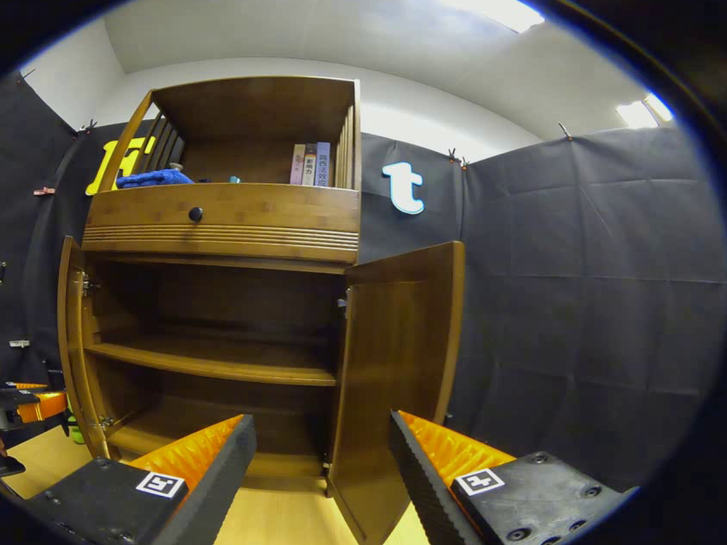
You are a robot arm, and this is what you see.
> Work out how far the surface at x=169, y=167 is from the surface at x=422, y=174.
43.8 inches
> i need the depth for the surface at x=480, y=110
71.0 inches
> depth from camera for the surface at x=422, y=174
51.1 inches
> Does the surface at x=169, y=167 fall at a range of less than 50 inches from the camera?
Yes
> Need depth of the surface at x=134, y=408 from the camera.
18.8 inches
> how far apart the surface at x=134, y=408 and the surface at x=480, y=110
113.2 inches
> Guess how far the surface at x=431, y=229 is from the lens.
49.8 inches
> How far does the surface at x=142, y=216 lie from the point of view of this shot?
15.4 inches
